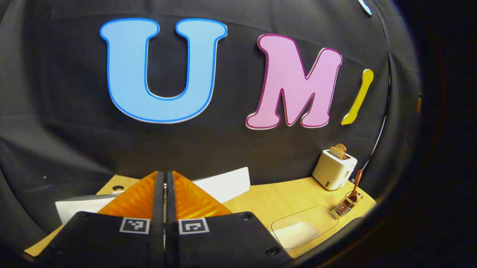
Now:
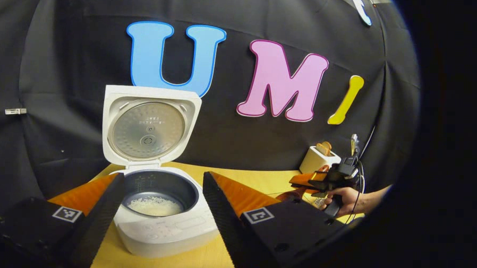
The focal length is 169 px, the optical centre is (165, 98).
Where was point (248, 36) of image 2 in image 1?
[254, 30]
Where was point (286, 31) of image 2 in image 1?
[295, 22]
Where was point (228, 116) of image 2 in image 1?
[236, 132]
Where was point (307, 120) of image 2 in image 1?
[323, 124]
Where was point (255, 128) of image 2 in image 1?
[267, 141]
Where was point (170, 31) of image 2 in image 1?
[155, 28]
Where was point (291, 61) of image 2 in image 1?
[305, 58]
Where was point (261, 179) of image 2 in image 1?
[273, 192]
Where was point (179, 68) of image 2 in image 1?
[170, 76]
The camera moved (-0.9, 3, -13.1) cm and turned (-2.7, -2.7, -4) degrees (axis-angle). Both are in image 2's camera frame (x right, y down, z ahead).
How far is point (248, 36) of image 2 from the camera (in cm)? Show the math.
In image 1: (254, 30)
Lens distortion: too large to triangulate
Estimated depth ≈ 49.6 cm
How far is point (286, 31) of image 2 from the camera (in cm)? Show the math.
In image 1: (295, 22)
Lens distortion: too large to triangulate
Estimated depth ≈ 45.8 cm
